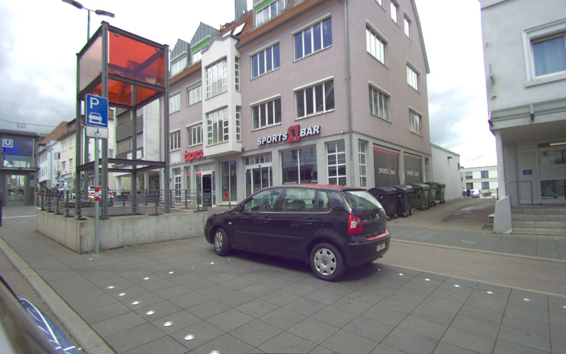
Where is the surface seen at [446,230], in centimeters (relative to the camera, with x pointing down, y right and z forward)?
(180, 572, 1003)

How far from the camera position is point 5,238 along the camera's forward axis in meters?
7.94

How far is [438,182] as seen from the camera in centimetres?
2025

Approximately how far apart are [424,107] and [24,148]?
30268 millimetres

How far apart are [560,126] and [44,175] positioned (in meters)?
72.1

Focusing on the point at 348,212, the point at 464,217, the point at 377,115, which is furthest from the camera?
the point at 377,115

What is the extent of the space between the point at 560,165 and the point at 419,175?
851 centimetres

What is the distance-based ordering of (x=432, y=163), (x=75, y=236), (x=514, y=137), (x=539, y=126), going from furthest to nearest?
(x=432, y=163) > (x=514, y=137) > (x=539, y=126) > (x=75, y=236)

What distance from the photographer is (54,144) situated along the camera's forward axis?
5481 cm

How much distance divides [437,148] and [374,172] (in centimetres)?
1230

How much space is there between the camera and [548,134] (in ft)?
36.3

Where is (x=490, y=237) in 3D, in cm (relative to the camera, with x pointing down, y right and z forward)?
(177, 628, 873)

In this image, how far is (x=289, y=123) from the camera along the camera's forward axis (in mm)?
15383

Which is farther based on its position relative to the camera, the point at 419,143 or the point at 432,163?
the point at 432,163

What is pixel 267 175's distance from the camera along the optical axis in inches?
782

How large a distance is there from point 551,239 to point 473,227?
220 centimetres

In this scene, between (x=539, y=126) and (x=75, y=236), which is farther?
(x=539, y=126)

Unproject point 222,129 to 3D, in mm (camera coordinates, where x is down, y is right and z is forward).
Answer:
(-3407, -4200, 22050)

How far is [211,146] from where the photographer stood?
18640mm

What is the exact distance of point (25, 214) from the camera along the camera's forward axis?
1518 cm

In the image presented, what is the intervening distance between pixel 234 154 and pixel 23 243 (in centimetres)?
1194

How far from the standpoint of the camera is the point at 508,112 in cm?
943

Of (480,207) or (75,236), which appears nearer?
(75,236)
